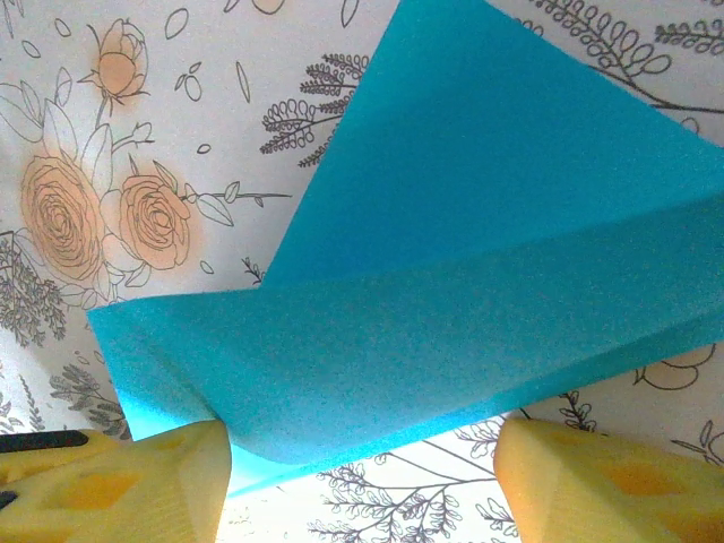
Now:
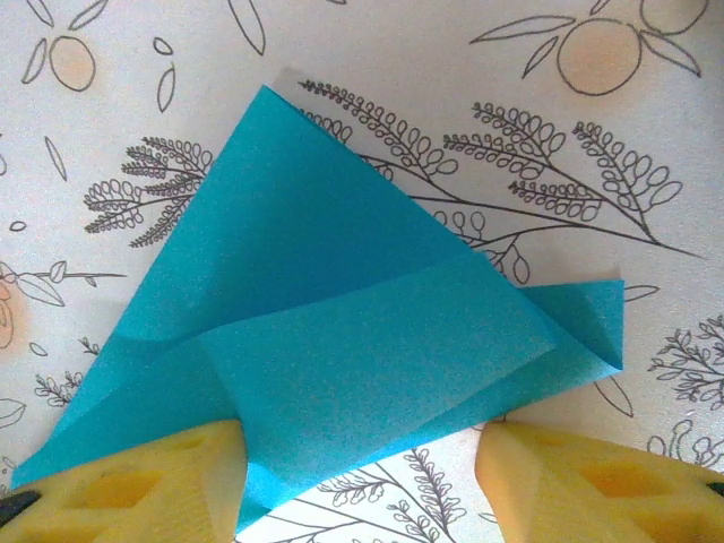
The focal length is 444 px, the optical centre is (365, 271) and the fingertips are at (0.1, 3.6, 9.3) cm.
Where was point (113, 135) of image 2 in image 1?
[296, 54]
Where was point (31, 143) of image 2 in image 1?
[224, 68]
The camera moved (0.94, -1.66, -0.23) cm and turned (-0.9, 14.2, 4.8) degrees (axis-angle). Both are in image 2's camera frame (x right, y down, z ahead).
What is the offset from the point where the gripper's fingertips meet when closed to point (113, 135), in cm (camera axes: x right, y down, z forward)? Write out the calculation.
In image 1: (296, 54)
Lens distortion: small
Without the rotation = (296, 54) rotated by (0.9, -14.2, -4.8) degrees = (155, 40)
Disparity in y = 40 − 135 = -95 px
Pixels from centre = 40 − 271 = -231 px
Depth = (focal length × move down − pixels from centre × move ahead) ÷ disparity = (444 × (-1.66) − (-231) × (-0.23)) ÷ (-95) = (-737.04 − 53.13) ÷ (-95) = -790.17 ÷ (-95) = 8.3 cm
Right of the camera = (x − centre x) × depth ÷ focal length = (113 − 365) × 8.3 ÷ 444 = -4.7 cm
Down from the camera = (y − centre y) × depth ÷ focal length = (135 − 271) × 8.3 ÷ 444 = -2.5 cm
Offset = (right, down, depth) − fingertips = (-4.7, -2.5, 8.3) − (0.1, 3.6, 9.3) = (-4.8, -6.1, -1.0) cm
Is that point where the fingertips would close? no
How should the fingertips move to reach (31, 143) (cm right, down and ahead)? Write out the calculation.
In image 1: (224, 68)
Lens distortion: small
Without the rotation = (224, 68) rotated by (0.9, -14.2, -4.8) degrees = (68, 52)
Disparity in y = 52 − 143 = -91 px
Pixels from centre = 52 − 271 = -219 px
Depth = (focal length × move down − pixels from centre × move ahead) ÷ disparity = (444 × (-1.66) − (-219) × (-0.23)) ÷ (-91) = (-737.04 − 50.37) ÷ (-91) = -787.41 ÷ (-91) = 8.7 cm
Right of the camera = (x − centre x) × depth ÷ focal length = (31 − 365) × 8.7 ÷ 444 = -6.5 cm
Down from the camera = (y − centre y) × depth ÷ focal length = (143 − 271) × 8.7 ÷ 444 = -2.5 cm
Offset = (right, down, depth) − fingertips = (-6.5, -2.5, 8.7) − (0.1, 3.6, 9.3) = (-6.6, -6.1, -0.6) cm
Is that point where the fingertips would close? no
